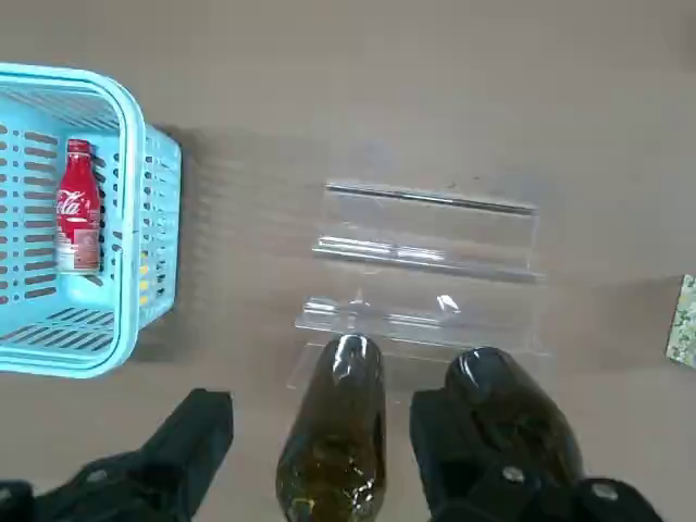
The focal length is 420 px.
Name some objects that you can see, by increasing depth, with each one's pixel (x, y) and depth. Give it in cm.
1. brown glass bottle: [331, 468]; 25.0 cm
2. brown glass bottle: [509, 412]; 33.4 cm
3. light blue plastic basket: [51, 323]; 54.9 cm
4. red Coca-Cola bottle: [77, 197]; 56.8 cm
5. clear acrylic rack: [431, 276]; 60.0 cm

